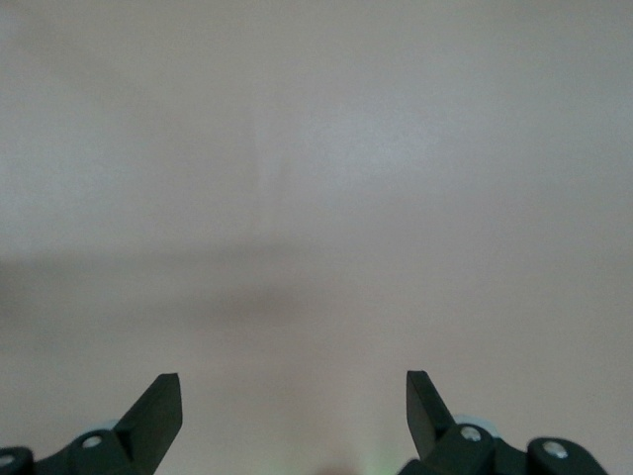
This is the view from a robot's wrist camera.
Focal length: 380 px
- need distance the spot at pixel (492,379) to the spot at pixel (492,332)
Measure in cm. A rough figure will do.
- roughly 9 centimetres
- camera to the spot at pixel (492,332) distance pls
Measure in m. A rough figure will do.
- roughly 0.70 metres
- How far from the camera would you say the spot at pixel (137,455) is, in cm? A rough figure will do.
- roughly 12 centimetres
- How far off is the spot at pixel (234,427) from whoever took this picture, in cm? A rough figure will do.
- roughly 73 centimetres
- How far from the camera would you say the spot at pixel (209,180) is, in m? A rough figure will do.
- roughly 0.66 metres
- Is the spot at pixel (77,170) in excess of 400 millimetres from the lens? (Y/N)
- Y
